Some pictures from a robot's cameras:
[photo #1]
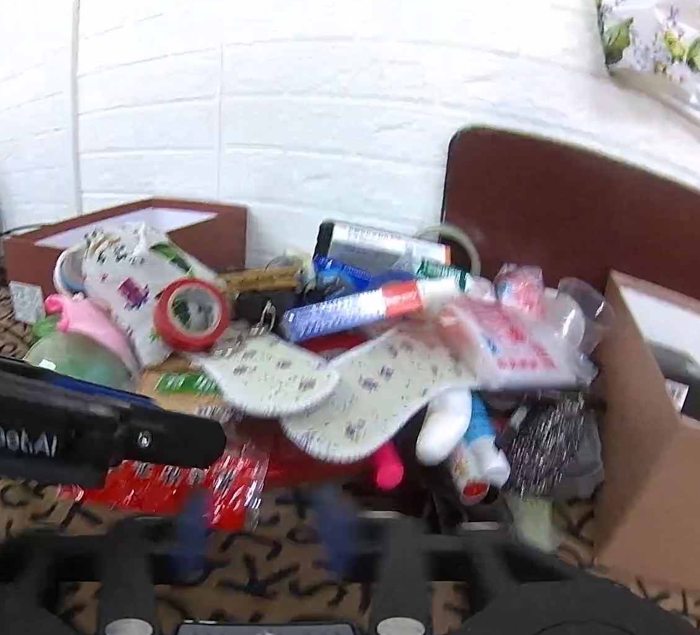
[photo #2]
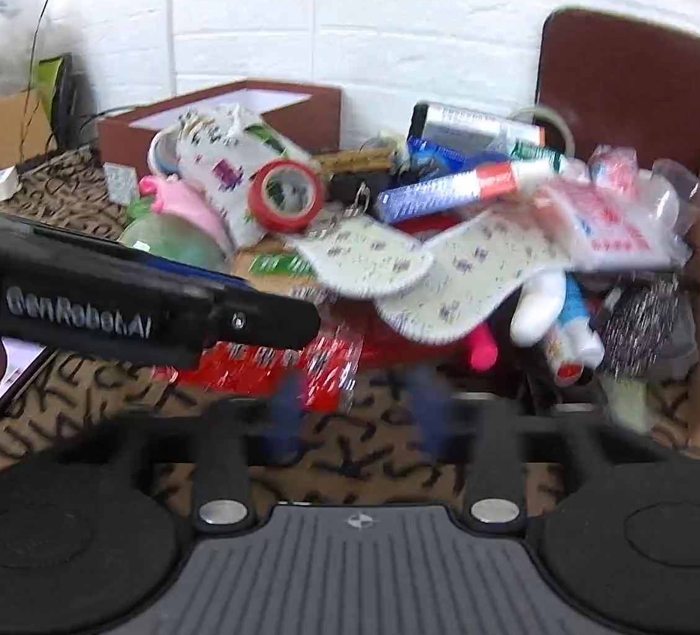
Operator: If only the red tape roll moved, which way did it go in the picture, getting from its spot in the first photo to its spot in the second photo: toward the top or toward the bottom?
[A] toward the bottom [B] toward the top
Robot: [B] toward the top
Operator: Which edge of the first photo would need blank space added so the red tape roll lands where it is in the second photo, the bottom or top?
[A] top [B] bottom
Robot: [B] bottom
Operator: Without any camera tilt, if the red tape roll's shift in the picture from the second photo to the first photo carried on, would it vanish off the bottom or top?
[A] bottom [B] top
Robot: [A] bottom
